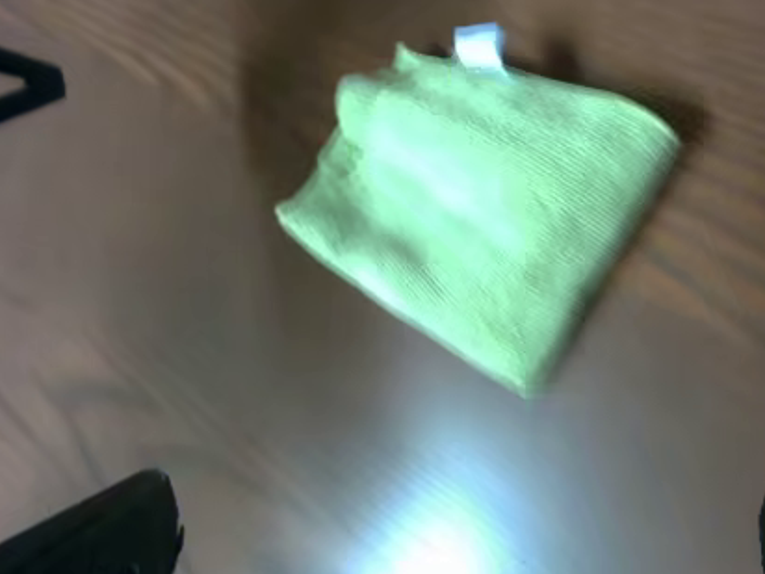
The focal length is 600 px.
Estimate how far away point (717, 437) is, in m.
0.255
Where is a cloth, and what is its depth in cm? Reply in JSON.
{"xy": [472, 199], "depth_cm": 26.4}
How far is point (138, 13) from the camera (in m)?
0.427
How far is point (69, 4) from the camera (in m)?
0.458
